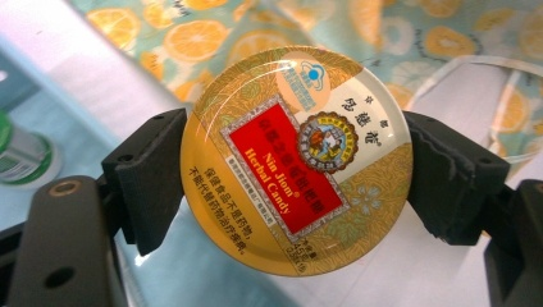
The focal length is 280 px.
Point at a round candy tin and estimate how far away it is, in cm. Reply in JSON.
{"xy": [296, 156], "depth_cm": 7.6}
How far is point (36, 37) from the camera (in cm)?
23.5
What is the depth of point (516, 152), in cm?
25.1
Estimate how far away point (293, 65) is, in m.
0.075
